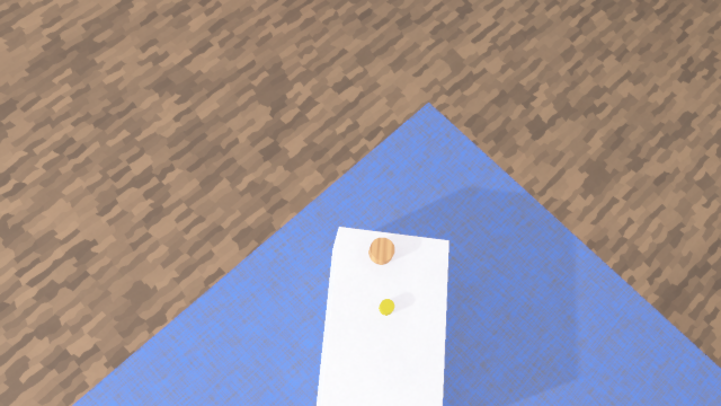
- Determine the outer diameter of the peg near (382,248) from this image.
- approx. 0.8 inches
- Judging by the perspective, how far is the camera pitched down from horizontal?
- approx. 65 degrees
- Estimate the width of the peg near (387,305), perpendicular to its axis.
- approx. 0.5 inches
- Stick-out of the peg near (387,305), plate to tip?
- approx. 0.3 inches
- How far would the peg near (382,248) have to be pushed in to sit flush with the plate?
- approx. 0.4 inches
